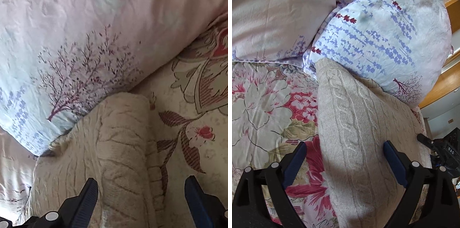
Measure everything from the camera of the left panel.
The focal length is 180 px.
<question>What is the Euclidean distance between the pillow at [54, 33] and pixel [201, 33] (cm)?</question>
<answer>14cm</answer>
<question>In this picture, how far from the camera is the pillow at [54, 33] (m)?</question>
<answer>0.16m</answer>
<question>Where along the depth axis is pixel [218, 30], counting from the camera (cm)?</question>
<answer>14cm</answer>
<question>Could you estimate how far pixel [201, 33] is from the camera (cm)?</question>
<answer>15cm</answer>
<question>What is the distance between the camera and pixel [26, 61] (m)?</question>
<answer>0.18m</answer>
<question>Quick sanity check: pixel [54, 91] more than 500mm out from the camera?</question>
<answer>no</answer>
